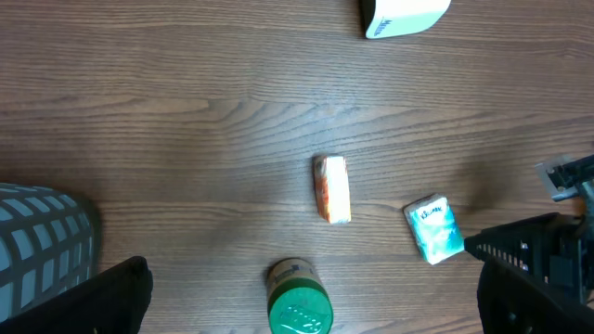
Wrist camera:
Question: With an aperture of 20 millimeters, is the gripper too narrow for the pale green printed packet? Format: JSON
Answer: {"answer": true}

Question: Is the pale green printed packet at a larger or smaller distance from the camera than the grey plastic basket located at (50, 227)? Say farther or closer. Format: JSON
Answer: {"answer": "farther"}

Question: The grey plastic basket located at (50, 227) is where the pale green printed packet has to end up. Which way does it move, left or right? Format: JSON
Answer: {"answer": "left"}

